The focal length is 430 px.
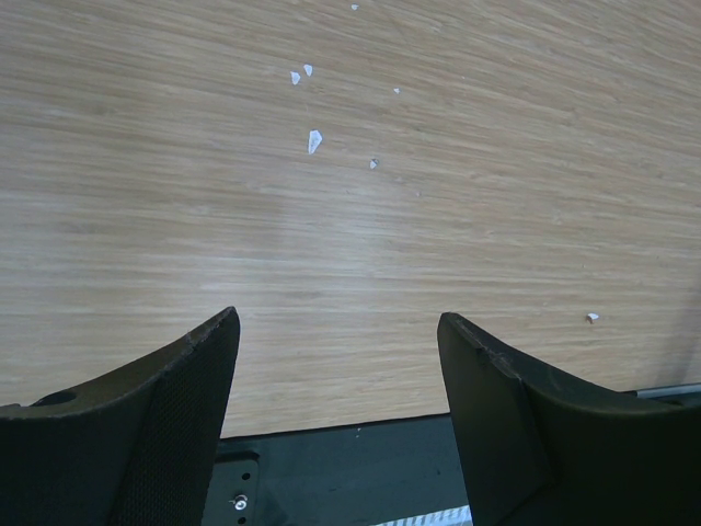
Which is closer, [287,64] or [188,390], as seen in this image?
[188,390]

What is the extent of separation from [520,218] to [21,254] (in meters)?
0.364

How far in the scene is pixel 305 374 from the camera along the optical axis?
0.333 meters

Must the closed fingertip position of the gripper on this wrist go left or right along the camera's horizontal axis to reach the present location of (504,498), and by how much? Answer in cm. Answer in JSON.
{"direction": "right", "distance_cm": 3.6}

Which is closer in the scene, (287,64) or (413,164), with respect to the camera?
(287,64)

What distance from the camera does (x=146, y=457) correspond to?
78 mm

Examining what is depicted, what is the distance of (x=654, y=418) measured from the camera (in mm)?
47

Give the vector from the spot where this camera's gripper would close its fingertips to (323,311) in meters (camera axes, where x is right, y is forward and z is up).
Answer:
(-0.018, 0.177, -0.017)

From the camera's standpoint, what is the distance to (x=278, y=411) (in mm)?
332

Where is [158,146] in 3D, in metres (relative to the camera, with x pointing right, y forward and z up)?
(-0.116, 0.256, 0.071)

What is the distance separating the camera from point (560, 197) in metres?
0.388

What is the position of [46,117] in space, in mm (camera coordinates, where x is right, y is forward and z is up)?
(-166, 232, 81)

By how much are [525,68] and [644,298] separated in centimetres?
29.9

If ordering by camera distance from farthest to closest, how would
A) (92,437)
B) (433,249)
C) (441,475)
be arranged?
(441,475) > (433,249) > (92,437)

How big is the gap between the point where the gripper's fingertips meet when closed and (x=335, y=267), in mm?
172

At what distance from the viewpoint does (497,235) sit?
0.371m

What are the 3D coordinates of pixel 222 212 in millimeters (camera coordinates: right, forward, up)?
(-84, 280, 35)

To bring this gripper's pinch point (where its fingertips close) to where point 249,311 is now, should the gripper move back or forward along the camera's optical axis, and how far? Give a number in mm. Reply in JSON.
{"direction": "forward", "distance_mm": 154}

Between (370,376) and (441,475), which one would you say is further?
(441,475)

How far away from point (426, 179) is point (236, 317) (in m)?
0.227

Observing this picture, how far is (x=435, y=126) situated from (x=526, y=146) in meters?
0.091

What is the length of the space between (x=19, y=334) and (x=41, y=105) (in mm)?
133

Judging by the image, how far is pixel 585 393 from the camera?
0.247ft

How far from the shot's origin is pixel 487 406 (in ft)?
0.327

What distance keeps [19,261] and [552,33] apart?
409mm

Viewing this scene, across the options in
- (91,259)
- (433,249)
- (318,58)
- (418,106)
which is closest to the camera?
(91,259)

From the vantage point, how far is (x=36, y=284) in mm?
249
